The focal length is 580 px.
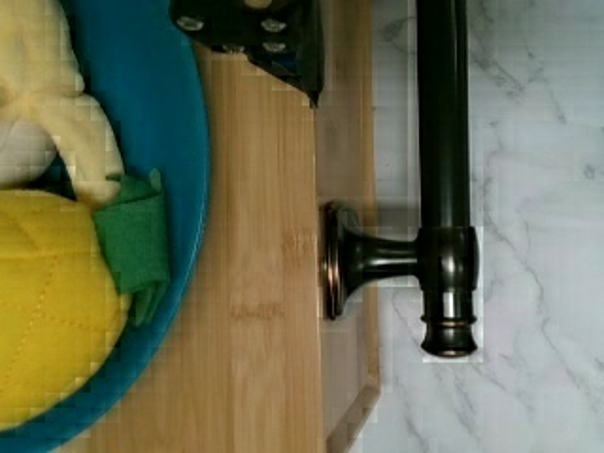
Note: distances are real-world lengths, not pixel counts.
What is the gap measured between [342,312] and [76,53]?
0.149 metres

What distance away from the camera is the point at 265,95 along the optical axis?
22.0 cm

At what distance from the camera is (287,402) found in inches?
8.80

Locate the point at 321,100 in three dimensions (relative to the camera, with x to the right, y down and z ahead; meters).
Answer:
(0.008, -0.051, 0.235)

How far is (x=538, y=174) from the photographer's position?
0.313m

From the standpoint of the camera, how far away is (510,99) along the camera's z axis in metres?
0.316

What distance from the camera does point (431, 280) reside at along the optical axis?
0.243m

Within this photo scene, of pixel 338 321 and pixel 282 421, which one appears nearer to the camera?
pixel 282 421

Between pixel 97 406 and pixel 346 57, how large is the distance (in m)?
0.189

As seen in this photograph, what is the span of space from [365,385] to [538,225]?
13.0 centimetres

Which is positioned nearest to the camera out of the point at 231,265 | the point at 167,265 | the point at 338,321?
the point at 167,265

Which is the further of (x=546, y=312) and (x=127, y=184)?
(x=546, y=312)

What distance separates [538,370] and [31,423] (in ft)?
0.820

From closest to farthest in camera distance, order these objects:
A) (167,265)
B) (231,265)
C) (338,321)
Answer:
1. (167,265)
2. (231,265)
3. (338,321)

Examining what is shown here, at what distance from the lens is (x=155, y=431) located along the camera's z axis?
239 mm

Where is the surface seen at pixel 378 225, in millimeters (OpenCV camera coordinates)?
(45, -1, 339)

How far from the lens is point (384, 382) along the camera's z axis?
343mm

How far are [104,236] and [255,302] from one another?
60 mm

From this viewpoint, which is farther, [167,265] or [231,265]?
[231,265]

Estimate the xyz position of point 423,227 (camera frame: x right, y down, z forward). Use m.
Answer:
(0.052, 0.000, 0.247)

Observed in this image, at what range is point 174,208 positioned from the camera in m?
0.216

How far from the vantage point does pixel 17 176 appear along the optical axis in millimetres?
214

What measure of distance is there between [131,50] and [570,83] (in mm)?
225
